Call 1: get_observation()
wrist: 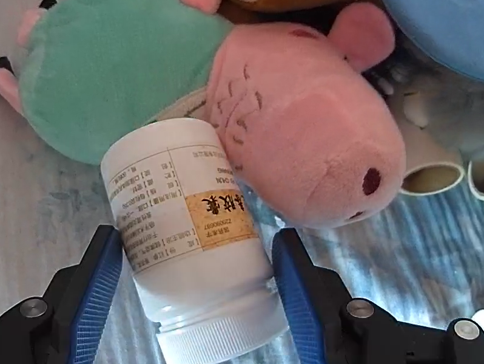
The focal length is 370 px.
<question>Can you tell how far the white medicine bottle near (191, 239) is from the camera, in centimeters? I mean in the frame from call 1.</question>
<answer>10.5</answer>
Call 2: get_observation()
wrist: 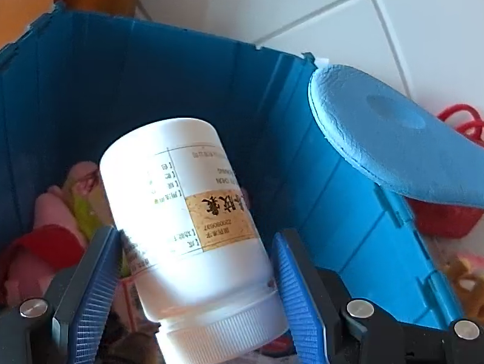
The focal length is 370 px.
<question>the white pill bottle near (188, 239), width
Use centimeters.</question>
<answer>3.9</answer>
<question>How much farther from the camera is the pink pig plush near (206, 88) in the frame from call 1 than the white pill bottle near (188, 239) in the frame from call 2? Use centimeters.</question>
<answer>4.0</answer>
